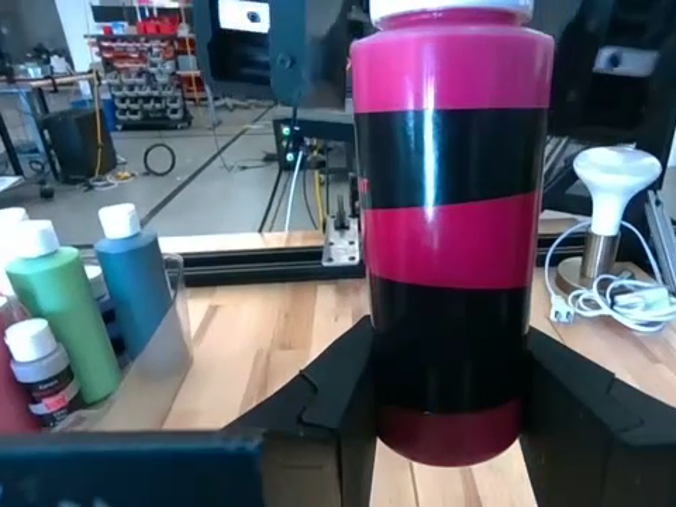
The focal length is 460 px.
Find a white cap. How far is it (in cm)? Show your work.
Location: (120, 220)
Edges: (116, 204), (123, 238)
Span in the image = √((123 - 116)² + (238 - 204)²) = 35 px
True span ≈ 2.9 cm
Depth = focal length × true span / span in the image = 460 × 2.9 / 35 = 38.1 cm
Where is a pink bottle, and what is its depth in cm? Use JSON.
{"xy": [451, 68], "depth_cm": 6.4}
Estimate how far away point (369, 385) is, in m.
0.08
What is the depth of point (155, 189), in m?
3.65
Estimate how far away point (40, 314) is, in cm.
35.7
